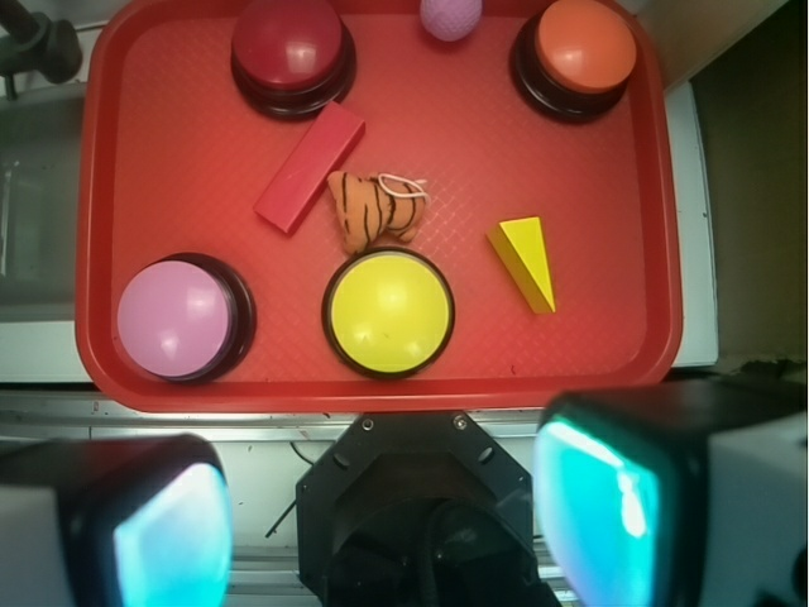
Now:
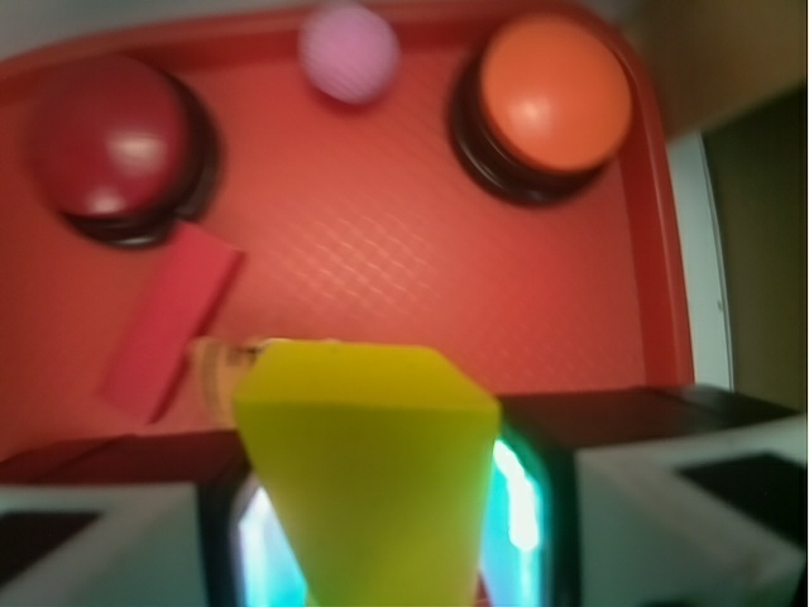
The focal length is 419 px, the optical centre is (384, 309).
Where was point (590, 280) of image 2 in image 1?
[606, 180]
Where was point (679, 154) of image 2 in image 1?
[672, 100]
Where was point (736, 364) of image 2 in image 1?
[717, 260]
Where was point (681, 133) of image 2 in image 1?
[675, 83]
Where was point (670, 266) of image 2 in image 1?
[665, 171]
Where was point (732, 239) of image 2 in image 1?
[715, 166]
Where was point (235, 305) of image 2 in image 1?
[354, 166]
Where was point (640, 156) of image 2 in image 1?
[645, 97]
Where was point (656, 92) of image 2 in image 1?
[658, 57]
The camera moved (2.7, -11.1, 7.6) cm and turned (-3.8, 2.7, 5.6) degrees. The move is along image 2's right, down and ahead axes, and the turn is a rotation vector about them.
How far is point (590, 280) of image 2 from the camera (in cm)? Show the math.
In image 1: (606, 180)
Lens distortion: small
With the camera's turn undone = (606, 180) rotated by (3.8, -2.7, -5.6) degrees = (571, 132)
Disparity in y = 132 − 280 = -148 px
Pixels from centre = 132 − 309 = -177 px
Depth = (focal length × move down − pixels from centre × move ahead) ÷ disparity = (419 × (-11.1) − (-177) × 7.6) ÷ (-148) = (-4650.9 − (-1345.2)) ÷ (-148) = -3305.7 ÷ (-148) = 22.3 cm
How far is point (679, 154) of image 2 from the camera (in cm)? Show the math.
In image 1: (672, 100)
Lens distortion: too large to triangulate
Estimated depth ≈ 22.2 cm
